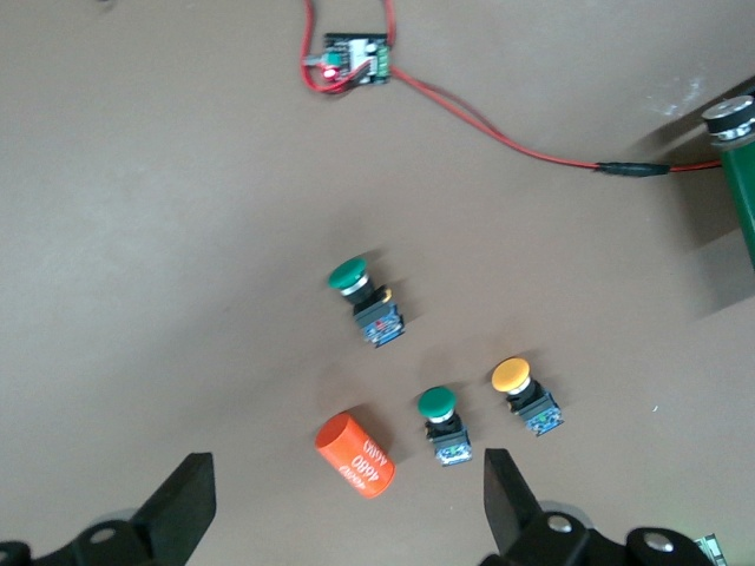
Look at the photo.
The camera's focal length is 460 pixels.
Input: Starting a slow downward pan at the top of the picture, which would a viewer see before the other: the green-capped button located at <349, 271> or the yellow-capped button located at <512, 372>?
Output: the green-capped button
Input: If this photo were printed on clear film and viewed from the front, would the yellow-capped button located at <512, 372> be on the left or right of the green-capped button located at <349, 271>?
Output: right
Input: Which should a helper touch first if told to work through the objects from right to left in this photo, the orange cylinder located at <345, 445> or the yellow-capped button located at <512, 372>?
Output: the yellow-capped button
